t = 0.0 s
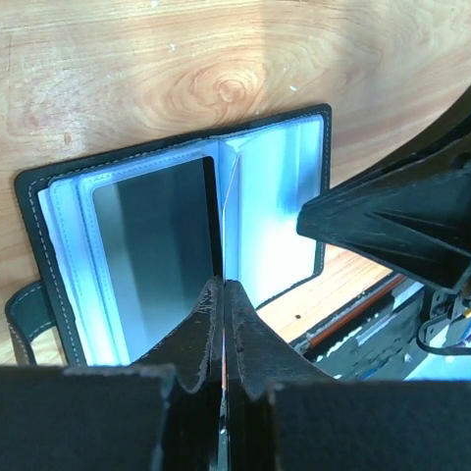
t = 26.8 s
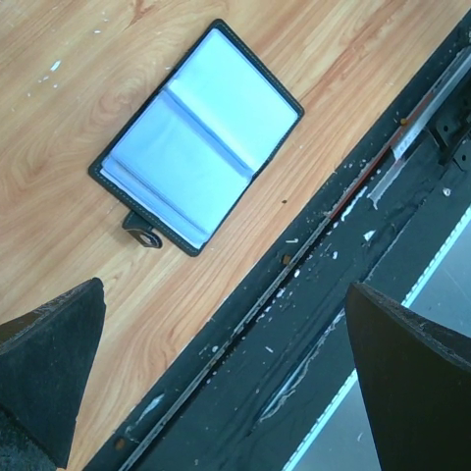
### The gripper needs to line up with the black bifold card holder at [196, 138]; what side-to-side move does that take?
Left: 2.3 cm.

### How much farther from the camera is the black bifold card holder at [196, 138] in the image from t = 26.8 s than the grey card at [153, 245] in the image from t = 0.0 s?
14.0 cm.

